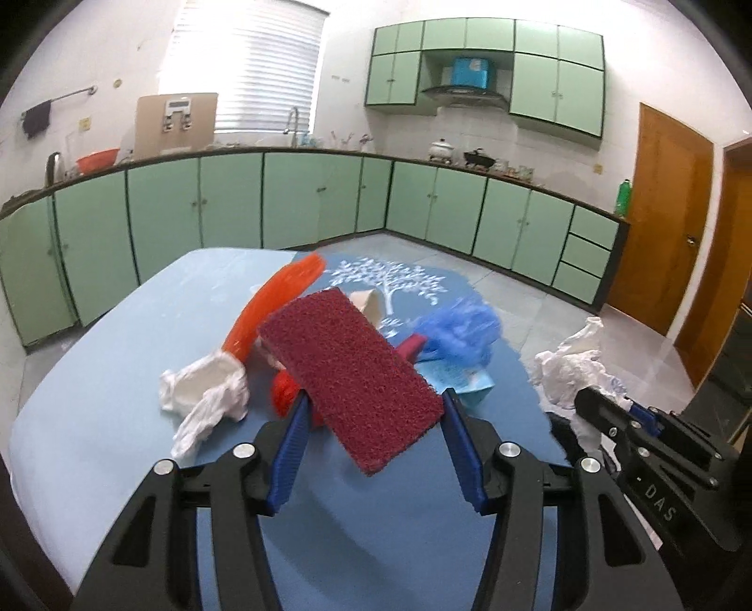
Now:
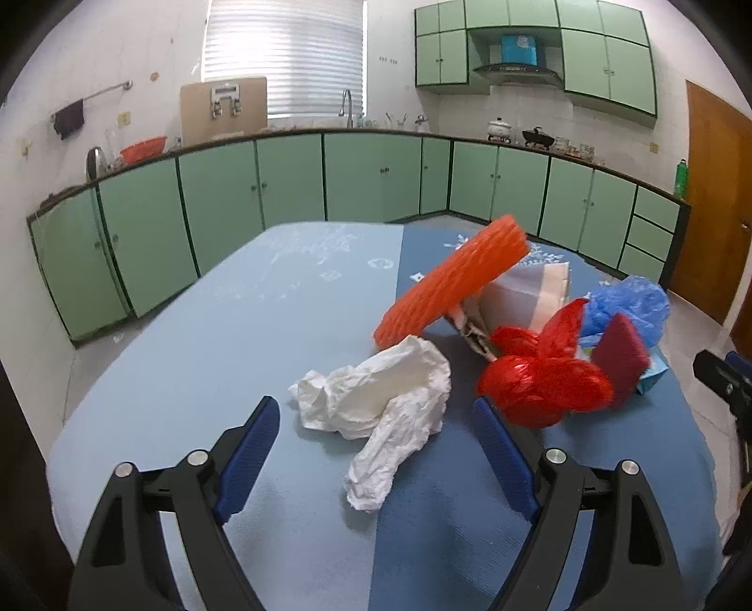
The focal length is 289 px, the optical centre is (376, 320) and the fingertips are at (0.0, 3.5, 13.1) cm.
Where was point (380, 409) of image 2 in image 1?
[200, 397]
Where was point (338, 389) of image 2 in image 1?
[174, 382]
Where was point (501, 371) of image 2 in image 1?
[280, 376]
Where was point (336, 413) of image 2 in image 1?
[173, 398]
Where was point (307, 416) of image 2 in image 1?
[164, 401]
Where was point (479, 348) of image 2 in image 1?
[271, 360]
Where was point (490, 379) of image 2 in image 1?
[274, 383]
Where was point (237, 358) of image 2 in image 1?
[136, 360]
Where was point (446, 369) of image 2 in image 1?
[239, 373]
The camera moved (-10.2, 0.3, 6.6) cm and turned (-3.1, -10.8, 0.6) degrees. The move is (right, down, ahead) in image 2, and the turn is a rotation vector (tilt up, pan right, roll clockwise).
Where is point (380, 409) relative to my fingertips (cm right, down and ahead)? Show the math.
Match in image 1: (200, 397)
Lens distortion: too large to triangulate
Estimated depth ≈ 14.7 cm
Right of the camera ≈ 0.2 cm
Down from the camera ≈ 4.7 cm
From the fingertips = (right, down, depth) - fingertips = (0.2, 4.7, 14.7) - (0.0, 3.5, 13.1) = (0.2, 1.2, 1.6) cm
If I closed now, would that point be between the fingertips? maybe
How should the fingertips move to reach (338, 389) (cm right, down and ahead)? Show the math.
Match in image 1: (174, 382)
Lens distortion: too large to triangulate
Estimated depth ≈ 14.8 cm
Right of the camera = (x - centre x) * depth / focal length = (338 - 376) * 14.8 / 289 = -1.9 cm
Down from the camera = (y - centre y) * depth / focal length = (389 - 320) * 14.8 / 289 = 3.5 cm
From the fingertips = (right, down, depth) - fingertips = (-1.9, 3.5, 14.8) - (0.0, 3.5, 13.1) = (-1.9, 0.0, 1.7) cm
If I closed now, would that point be between the fingertips? no
